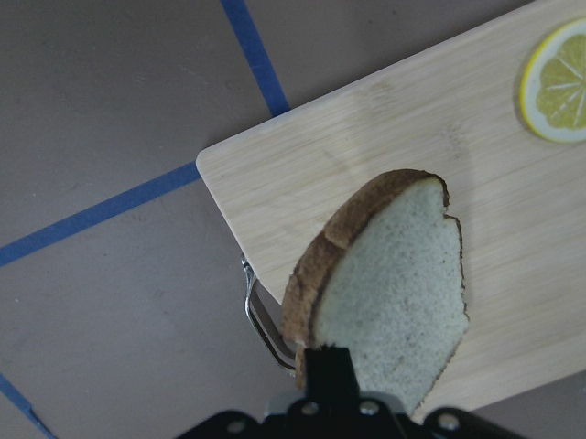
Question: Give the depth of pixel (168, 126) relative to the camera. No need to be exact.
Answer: 21 centimetres, roughly.

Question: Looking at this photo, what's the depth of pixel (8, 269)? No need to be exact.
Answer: Roughly 24 centimetres.

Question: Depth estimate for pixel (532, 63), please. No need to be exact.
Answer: Roughly 20 centimetres.

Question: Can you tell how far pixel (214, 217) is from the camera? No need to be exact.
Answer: It's roughly 24 centimetres from the lens.

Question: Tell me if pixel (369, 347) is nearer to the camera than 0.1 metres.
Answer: nope

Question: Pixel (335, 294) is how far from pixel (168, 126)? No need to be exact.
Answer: My estimate is 12 centimetres.

